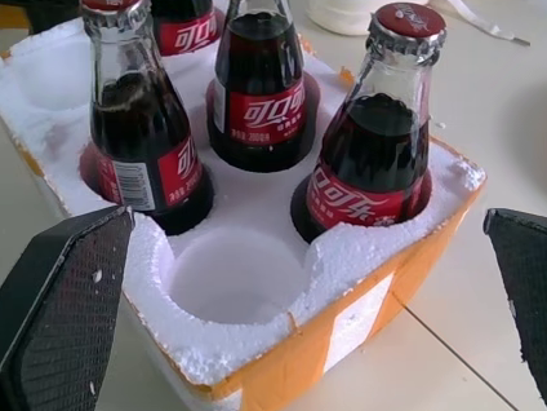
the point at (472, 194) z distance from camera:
0.26m.
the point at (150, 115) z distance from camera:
0.22m.
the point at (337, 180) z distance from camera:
0.23m.
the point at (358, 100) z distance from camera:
0.21m.
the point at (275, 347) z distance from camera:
0.19m.
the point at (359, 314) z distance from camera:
0.24m.
